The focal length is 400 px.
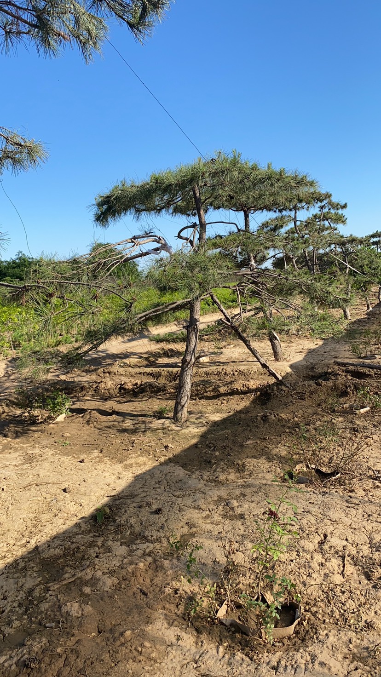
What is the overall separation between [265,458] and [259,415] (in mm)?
1294

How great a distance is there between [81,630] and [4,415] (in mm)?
5173

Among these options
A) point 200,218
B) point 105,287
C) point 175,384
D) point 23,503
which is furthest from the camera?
point 175,384

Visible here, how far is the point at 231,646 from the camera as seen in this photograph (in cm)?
190

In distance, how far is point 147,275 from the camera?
13.9 ft

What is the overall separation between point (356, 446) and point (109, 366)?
5.47 meters

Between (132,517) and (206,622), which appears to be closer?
(206,622)

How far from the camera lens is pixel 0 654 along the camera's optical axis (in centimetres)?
193

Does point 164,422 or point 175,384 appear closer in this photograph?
point 164,422

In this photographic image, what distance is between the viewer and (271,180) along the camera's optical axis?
4.89 metres

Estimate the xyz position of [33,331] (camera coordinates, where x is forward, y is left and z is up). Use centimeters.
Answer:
(432, 172, 8)

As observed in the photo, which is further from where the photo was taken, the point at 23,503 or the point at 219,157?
the point at 219,157

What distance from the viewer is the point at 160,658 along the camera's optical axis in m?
1.84

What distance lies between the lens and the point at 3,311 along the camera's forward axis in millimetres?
11133

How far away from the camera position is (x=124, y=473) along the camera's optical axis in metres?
4.09

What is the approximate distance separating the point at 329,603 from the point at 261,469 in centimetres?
176

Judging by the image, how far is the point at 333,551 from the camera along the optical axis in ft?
8.04

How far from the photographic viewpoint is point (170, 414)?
588cm

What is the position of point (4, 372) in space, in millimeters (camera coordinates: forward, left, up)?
(7922, 3726, -677)

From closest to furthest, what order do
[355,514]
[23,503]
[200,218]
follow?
1. [355,514]
2. [23,503]
3. [200,218]

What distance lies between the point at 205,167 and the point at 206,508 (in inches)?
140

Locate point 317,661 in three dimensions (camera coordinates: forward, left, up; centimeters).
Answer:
(175, -56, -143)

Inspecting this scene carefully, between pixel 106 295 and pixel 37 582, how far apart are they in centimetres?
270
